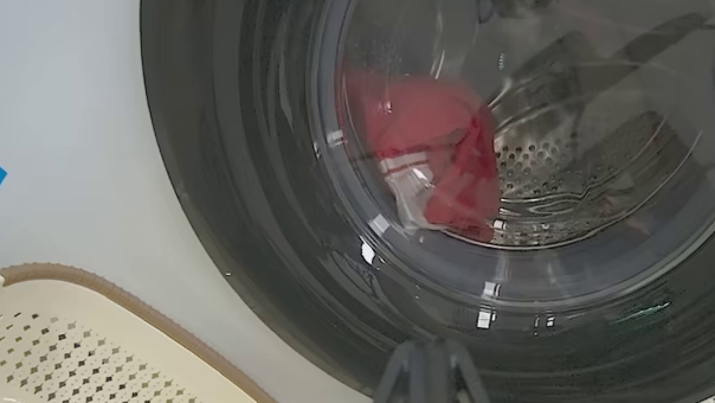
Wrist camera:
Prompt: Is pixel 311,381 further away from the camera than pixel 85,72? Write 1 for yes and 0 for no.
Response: 1

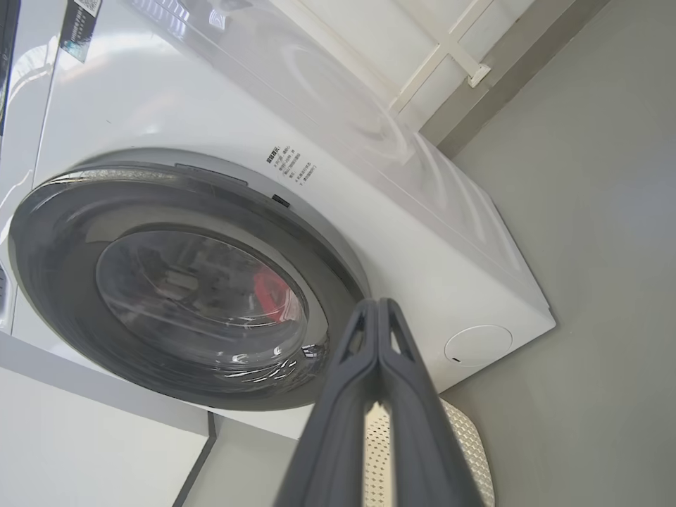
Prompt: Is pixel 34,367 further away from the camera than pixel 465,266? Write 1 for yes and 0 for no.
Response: 1

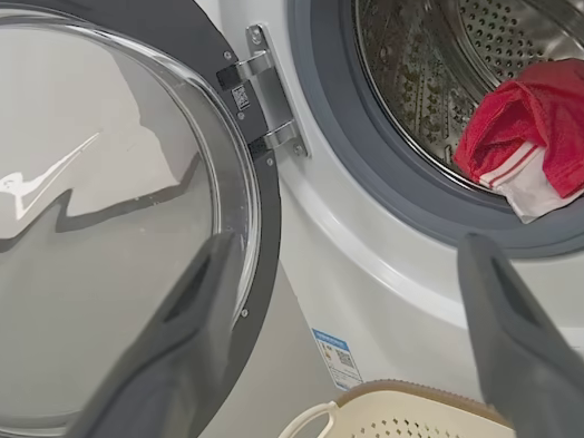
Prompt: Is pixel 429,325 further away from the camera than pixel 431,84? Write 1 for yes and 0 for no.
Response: 0

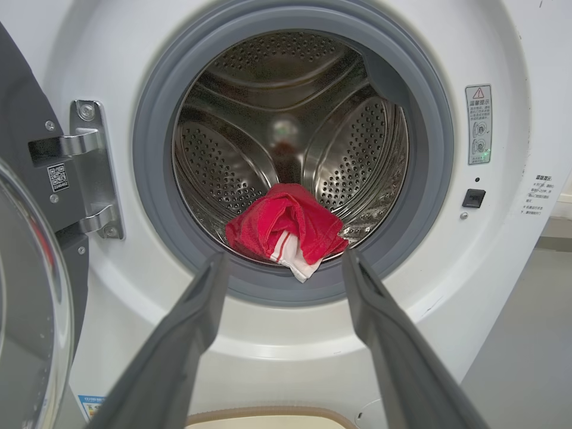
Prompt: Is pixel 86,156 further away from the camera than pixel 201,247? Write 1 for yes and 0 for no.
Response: 0

